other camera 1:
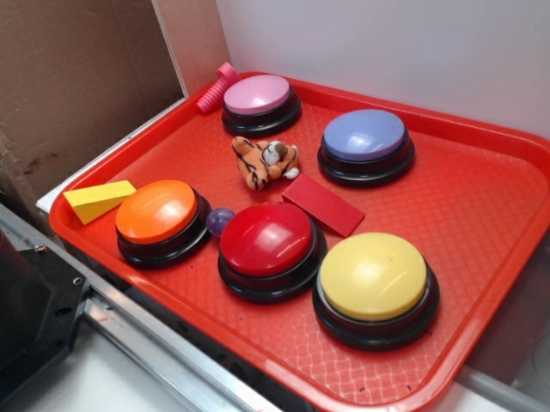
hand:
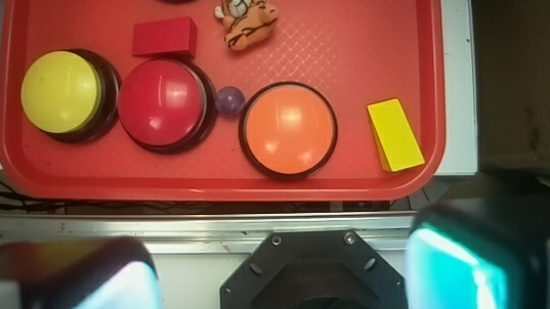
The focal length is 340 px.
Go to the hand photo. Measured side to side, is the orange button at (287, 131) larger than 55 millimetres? Yes
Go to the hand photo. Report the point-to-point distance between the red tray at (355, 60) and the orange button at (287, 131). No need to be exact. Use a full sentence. Between the red tray at (355, 60) and the orange button at (287, 131), the distance is 96 millimetres.
